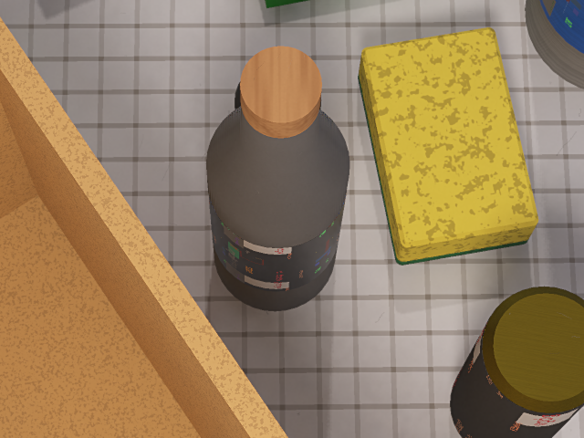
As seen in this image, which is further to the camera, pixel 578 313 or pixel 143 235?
pixel 578 313

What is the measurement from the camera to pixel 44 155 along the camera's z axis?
2.307 feet

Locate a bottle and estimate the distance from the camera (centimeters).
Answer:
(276, 184), 69.8 centimeters

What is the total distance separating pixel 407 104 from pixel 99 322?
182mm

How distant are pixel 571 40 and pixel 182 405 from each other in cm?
25.6

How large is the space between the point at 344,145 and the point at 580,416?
20.6 cm

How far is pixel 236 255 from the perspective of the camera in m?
0.779

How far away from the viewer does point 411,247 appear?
834 millimetres

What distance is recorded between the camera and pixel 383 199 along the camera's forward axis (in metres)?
0.869

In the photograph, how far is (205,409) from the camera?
71.7cm

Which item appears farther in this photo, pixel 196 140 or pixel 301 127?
pixel 196 140

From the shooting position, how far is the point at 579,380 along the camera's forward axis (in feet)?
2.341

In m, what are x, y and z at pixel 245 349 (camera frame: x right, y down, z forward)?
(-0.022, 0.063, 0.851)

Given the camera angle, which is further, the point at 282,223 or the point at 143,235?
the point at 282,223

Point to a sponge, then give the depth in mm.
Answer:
[446,146], 845 mm

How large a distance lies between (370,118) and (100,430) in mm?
201

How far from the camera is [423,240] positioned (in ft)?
2.728

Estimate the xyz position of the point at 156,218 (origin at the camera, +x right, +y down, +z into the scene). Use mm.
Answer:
(-67, 0, 869)

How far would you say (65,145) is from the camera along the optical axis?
0.647 m
